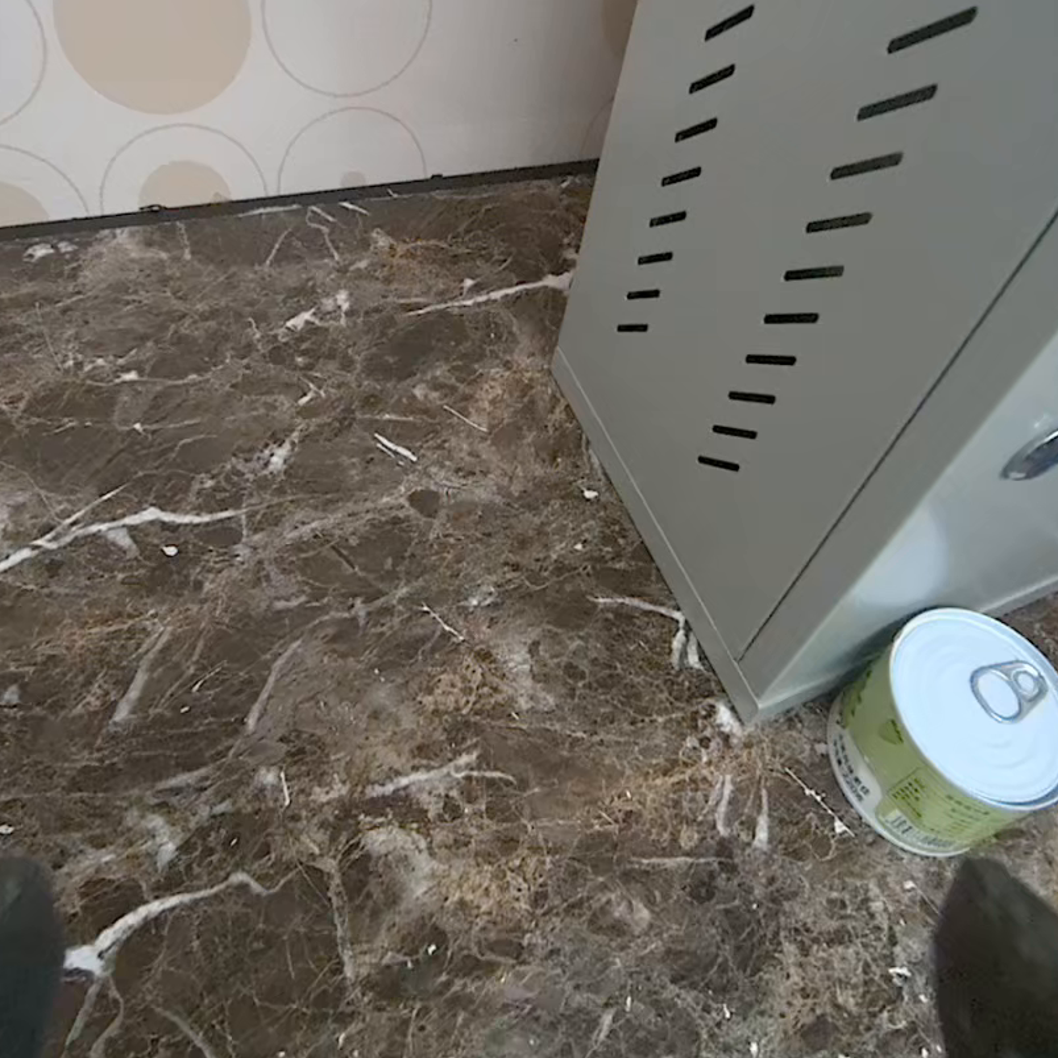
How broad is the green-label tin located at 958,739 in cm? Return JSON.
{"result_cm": 9.5}

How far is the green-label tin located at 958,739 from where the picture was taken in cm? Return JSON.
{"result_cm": 33.7}

